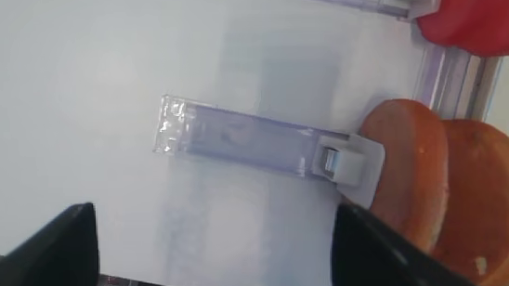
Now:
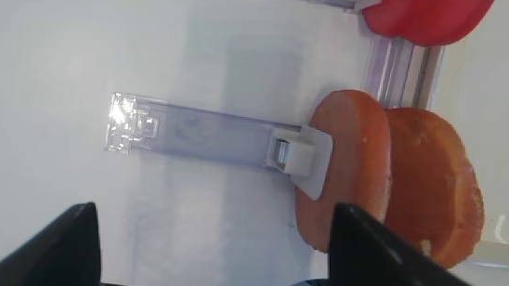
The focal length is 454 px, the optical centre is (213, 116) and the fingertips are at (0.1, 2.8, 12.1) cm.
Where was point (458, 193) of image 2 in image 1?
out of view
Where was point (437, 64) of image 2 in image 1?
[493, 76]
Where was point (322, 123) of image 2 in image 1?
[373, 132]
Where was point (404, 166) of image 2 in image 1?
[460, 179]
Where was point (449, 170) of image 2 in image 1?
[507, 185]
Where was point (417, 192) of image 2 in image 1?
[473, 207]
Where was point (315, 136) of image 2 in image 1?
[365, 146]
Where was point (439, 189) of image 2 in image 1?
[497, 205]
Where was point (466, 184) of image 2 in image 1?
out of view
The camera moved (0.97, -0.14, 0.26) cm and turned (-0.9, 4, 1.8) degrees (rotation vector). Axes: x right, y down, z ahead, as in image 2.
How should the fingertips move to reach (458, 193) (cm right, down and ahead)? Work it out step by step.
Match in image 1: out of view, so can't triangulate
Depth by eye ≈ 22.6 cm
Right of the camera = (x − centre x) × depth / focal length = (458 − 213) × 22.6 / 454 = 12.2 cm
Down from the camera = (y − centre y) × depth / focal length = (193 − 116) × 22.6 / 454 = 3.8 cm
Offset = (right, down, depth) − fingertips = (12.2, 3.8, 22.6) − (0.1, 2.8, 12.1) = (12.1, 1.0, 10.5) cm
Would closing now pinch that exact spot? no
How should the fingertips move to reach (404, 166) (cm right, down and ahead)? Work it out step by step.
Match in image 1: (460, 179)
Lens distortion: small, but there's too little parallax to triangulate reliably
Depth by eye ≈ 25.3 cm
Right of the camera = (x − centre x) × depth / focal length = (404 − 213) × 25.3 / 454 = 10.6 cm
Down from the camera = (y − centre y) × depth / focal length = (166 − 116) × 25.3 / 454 = 2.8 cm
Offset = (right, down, depth) − fingertips = (10.6, 2.8, 25.3) − (0.1, 2.8, 12.1) = (10.5, 0.0, 13.2) cm
Would closing now pinch that exact spot? no
